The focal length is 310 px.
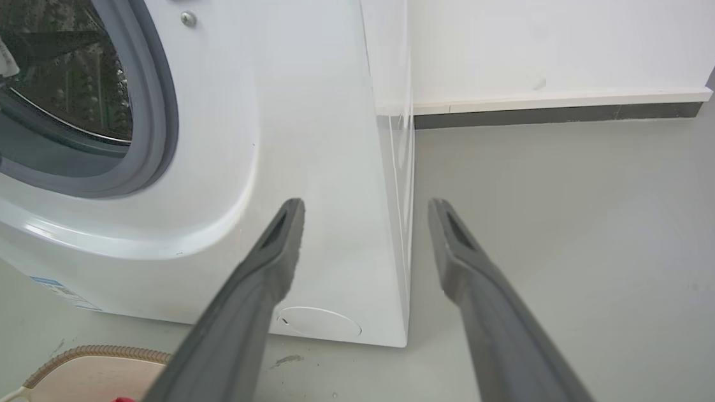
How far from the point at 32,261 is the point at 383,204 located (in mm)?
533

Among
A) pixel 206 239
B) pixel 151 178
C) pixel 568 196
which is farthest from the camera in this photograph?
pixel 568 196

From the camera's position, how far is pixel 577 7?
1.935ft

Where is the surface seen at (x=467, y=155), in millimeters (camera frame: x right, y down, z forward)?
(266, -112, 750)

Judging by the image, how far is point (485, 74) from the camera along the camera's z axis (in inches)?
28.51

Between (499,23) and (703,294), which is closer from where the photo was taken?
(703,294)

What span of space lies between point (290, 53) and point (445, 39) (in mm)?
644

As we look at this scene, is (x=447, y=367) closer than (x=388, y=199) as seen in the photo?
No

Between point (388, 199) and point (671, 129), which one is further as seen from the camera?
point (671, 129)

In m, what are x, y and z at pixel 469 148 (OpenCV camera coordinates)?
(0.278, -0.130, 0.766)

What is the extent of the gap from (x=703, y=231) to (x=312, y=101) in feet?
2.331

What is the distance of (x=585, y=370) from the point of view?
40.8 centimetres

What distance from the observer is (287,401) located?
44.4 cm

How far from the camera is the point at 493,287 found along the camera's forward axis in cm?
7.5

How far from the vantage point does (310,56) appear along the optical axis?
0.526 feet

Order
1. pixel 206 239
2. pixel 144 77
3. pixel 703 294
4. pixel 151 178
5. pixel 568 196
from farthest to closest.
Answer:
pixel 568 196
pixel 703 294
pixel 206 239
pixel 151 178
pixel 144 77

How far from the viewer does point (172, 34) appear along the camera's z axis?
18.4 centimetres

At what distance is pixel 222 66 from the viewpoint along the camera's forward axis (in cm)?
19.2

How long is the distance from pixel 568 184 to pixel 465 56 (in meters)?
0.360

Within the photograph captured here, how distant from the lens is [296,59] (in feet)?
0.533

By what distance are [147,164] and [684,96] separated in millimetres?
1017

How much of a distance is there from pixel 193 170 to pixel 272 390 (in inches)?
13.99

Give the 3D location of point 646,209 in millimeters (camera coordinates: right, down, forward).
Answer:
(536, 17, 556)
